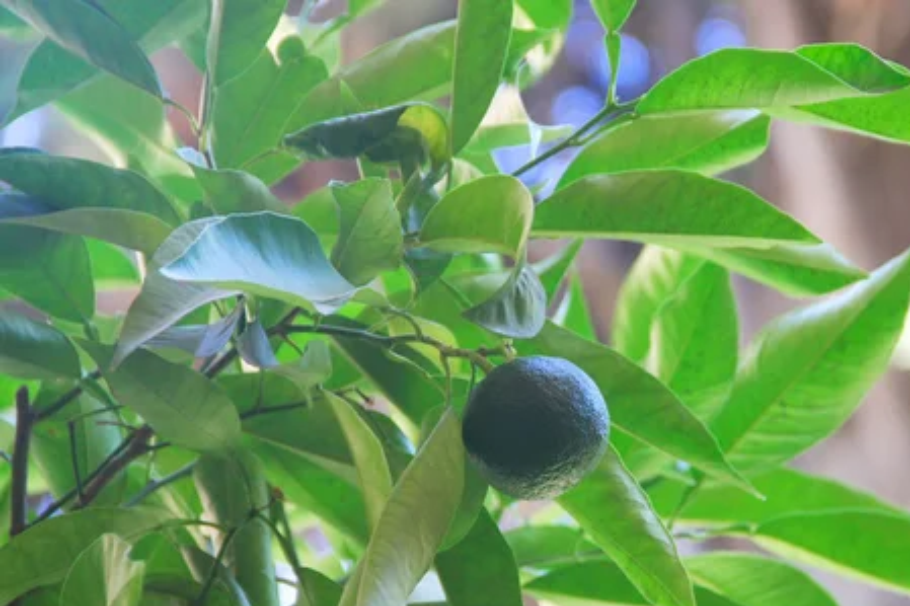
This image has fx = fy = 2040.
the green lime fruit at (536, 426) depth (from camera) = 23.1 inches
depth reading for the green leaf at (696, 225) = 24.9 inches
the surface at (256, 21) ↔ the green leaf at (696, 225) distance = 6.5 inches
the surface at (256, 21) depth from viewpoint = 26.5 inches
